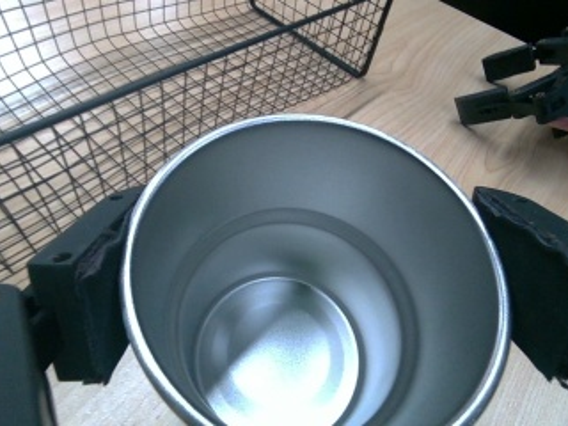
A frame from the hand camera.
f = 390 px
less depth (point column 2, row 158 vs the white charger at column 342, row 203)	not in the image
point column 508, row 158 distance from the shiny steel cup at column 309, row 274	25.7 cm
